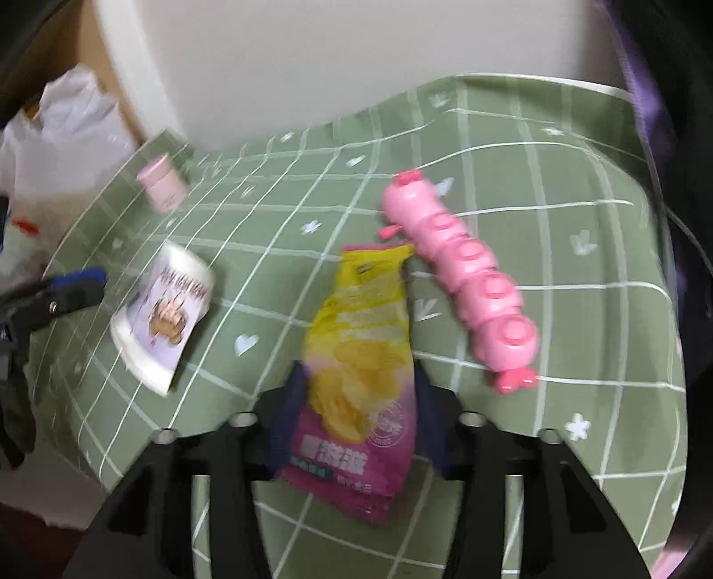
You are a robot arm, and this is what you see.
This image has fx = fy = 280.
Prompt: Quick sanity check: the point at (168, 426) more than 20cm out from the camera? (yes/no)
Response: No.

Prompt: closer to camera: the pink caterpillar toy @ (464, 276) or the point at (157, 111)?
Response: pink caterpillar toy @ (464, 276)

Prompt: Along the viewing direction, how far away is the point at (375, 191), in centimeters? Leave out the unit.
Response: 21

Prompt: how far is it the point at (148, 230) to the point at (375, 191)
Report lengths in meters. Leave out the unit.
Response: 0.29

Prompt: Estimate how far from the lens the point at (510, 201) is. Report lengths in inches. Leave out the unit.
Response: 6

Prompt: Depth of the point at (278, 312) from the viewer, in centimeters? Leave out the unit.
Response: 16

